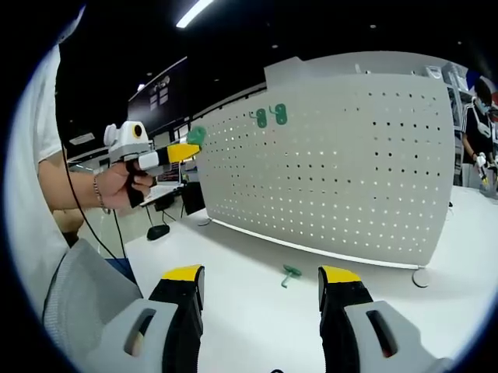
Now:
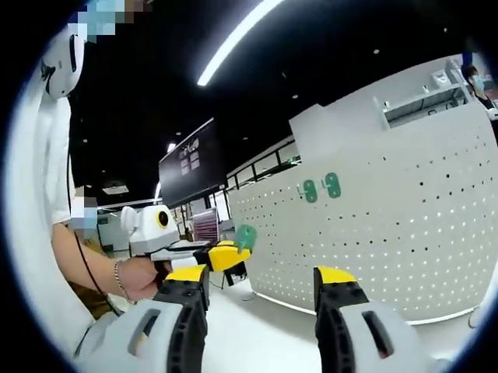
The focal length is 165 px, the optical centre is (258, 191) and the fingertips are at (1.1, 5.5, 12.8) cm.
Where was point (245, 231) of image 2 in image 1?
[197, 132]
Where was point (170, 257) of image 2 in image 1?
[139, 155]
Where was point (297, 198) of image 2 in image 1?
[250, 124]
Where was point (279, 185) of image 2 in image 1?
[236, 113]
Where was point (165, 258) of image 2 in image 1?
[135, 157]
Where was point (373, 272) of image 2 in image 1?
[322, 208]
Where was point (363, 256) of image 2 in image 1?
[312, 192]
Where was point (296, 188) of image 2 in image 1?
[250, 115]
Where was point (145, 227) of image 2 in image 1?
[123, 137]
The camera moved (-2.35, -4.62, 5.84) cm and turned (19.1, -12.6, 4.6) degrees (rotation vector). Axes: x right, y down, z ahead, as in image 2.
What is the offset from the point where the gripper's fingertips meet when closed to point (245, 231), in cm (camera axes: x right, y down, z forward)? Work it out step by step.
Same point in image 1: (197, 132)
Lens distortion: too large to triangulate
Depth ≈ 20.0 cm
Right of the camera ≈ -1.7 cm
Down from the camera ≈ 5.1 cm
Offset = (right, down, depth) - fingertips = (-1.7, 5.1, 20.0) - (1.1, 5.5, 12.8) = (-2.8, -0.4, 7.2) cm
Between the fingers? no
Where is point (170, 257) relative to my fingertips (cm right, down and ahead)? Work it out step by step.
Same point in image 1: (139, 155)
Lens distortion: too large to triangulate
Depth ≈ 17.8 cm
Right of the camera ≈ -11.3 cm
Down from the camera ≈ 8.6 cm
Offset = (right, down, depth) - fingertips = (-11.3, 8.6, 17.8) - (1.1, 5.5, 12.8) = (-12.4, 3.1, 5.0) cm
Between the fingers? no
